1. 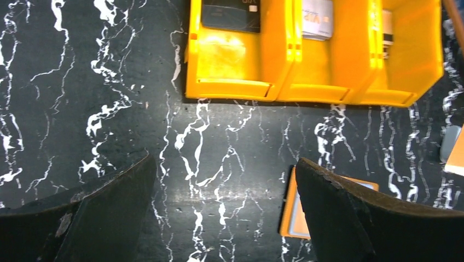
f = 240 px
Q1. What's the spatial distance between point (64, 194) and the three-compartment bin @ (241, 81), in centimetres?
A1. 23.9 cm

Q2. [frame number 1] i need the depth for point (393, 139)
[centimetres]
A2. 41.1 cm

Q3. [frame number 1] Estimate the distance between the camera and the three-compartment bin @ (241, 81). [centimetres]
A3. 29.3 cm

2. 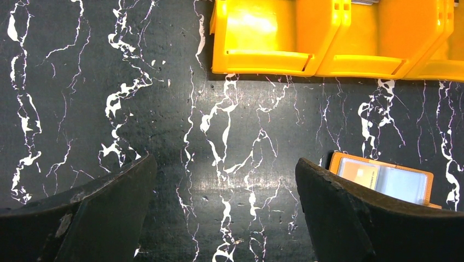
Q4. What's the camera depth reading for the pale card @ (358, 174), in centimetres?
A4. 31.0 cm

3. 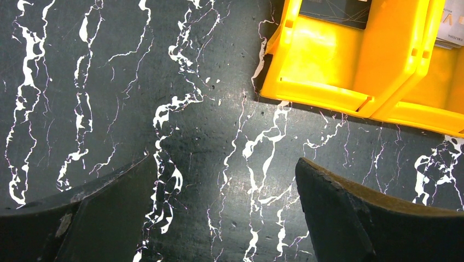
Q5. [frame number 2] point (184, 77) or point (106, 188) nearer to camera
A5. point (106, 188)

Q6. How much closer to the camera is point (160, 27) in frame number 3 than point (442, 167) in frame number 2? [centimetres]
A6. 8.3 cm

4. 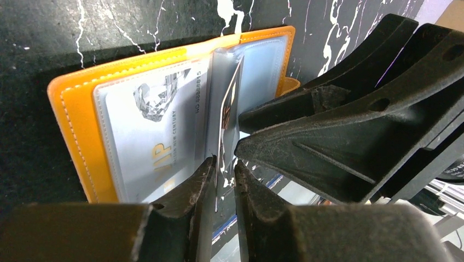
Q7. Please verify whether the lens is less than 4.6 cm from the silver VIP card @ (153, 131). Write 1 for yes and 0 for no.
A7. 0

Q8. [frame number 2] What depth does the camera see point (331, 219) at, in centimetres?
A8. 9.8 cm

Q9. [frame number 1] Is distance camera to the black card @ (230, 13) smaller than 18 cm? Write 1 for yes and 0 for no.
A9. 0

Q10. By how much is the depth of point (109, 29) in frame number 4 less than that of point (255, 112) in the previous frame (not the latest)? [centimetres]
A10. 18.6 cm

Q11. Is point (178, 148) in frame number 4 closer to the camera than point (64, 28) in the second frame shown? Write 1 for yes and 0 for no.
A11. 1

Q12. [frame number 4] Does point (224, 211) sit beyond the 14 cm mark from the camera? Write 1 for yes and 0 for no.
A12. 1

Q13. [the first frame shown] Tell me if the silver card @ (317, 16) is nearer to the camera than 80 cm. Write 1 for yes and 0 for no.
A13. 1

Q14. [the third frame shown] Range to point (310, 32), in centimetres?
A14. 26.8 cm

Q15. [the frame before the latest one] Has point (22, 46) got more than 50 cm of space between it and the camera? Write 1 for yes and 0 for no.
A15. 0

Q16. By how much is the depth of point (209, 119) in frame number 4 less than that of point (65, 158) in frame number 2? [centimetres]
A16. 11.3 cm

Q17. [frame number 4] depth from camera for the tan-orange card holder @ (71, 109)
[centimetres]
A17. 8.1 cm

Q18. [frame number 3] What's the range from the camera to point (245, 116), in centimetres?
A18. 27.4 cm

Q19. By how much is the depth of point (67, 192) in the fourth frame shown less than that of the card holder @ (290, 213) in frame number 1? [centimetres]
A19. 23.6 cm

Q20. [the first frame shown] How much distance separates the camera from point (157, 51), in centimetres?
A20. 31.1 cm

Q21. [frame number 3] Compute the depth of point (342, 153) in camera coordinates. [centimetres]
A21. 28.3 cm

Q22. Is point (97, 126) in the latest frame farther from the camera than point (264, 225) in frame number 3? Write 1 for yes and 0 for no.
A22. 0

